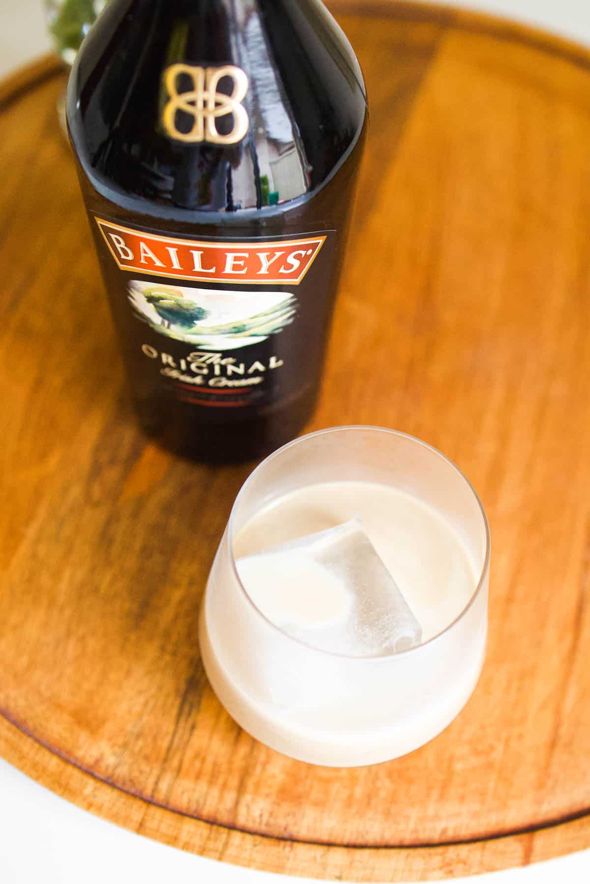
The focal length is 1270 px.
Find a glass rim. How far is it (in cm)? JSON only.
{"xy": [336, 654], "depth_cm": 35.3}
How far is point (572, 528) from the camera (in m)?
0.482
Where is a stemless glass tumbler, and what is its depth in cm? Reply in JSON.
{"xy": [330, 681], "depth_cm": 37.1}
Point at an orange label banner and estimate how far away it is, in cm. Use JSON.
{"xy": [212, 257], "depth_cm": 38.8}
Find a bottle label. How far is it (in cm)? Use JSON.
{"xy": [220, 313], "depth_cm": 40.5}
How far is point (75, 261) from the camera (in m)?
0.546
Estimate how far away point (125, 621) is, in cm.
45.1
